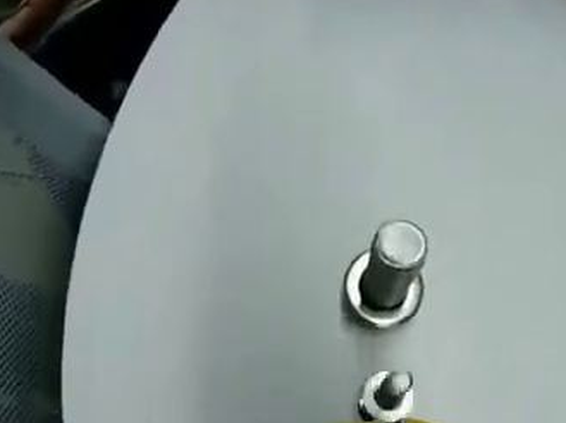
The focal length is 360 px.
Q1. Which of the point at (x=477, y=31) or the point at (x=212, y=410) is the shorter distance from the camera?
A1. the point at (x=212, y=410)

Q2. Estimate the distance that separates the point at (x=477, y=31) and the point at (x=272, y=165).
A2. ~9.2 in

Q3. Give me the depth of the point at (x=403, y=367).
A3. ~6.0 in

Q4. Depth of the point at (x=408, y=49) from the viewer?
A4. ~10.4 in

